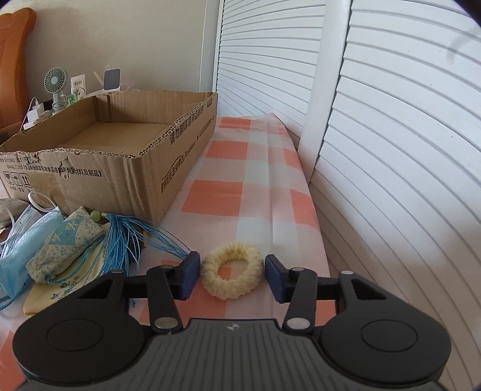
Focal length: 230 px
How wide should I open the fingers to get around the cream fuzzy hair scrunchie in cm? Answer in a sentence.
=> From the image, the width of the cream fuzzy hair scrunchie is estimated at 4.7 cm.
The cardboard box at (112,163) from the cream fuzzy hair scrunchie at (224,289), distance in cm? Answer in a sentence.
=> As the crow flies, the cardboard box at (112,163) to the cream fuzzy hair scrunchie at (224,289) is 11.7 cm.
